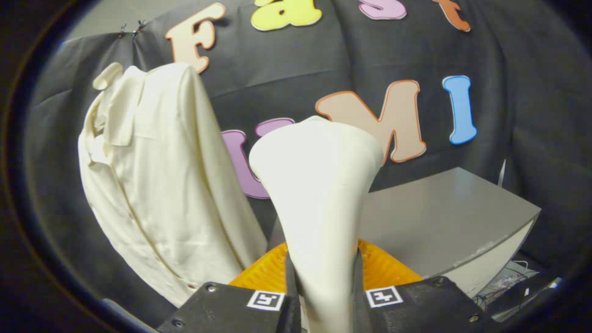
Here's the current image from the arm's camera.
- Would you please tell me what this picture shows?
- It shows a gripper with yellow-orange fingers and a white object between them, with a cream shirt hanging on the left, a grey box-like piece of furniture on the right and colourful letters on a black cloth behind.
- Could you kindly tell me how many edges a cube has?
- A cube has 12 edges.
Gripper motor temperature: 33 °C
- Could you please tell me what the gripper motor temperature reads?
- 33 °C
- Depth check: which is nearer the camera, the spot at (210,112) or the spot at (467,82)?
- The spot at (210,112).
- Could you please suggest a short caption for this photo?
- A gripper holds a smooth white object in front of a black backdrop with colourful letters.
